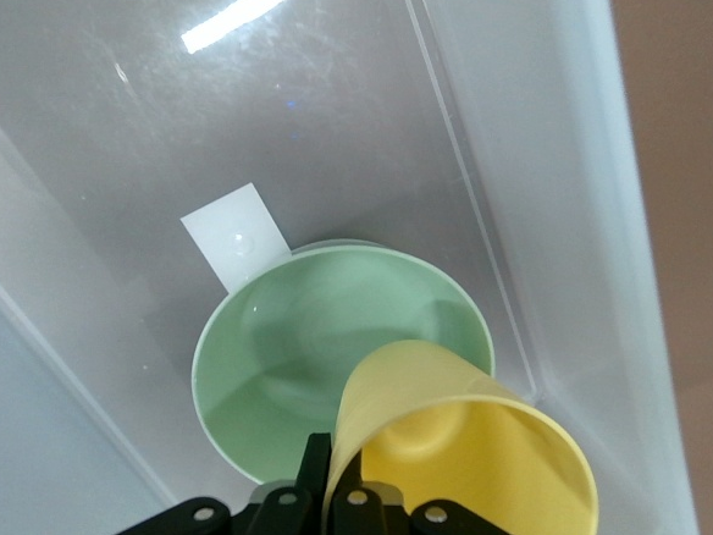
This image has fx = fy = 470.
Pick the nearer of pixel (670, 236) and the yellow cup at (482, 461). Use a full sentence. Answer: Comparing how far pixel (670, 236) and the yellow cup at (482, 461) are from the camera, the nearer is the yellow cup at (482, 461).
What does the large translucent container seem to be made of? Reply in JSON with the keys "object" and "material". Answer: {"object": "translucent container", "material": "plastic"}
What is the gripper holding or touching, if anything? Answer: A yellow cup
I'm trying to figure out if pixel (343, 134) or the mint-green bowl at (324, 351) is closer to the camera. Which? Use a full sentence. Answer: Of pixel (343, 134) and the mint-green bowl at (324, 351), nearest the camera position is pixel (343, 134).
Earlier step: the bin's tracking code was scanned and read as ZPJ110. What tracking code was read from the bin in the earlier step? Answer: ZPJ110
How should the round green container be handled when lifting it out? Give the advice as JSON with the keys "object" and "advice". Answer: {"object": "round green container", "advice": "Grip it gently by the rim, keep it level and lift it straight up, clear of nearby items."}
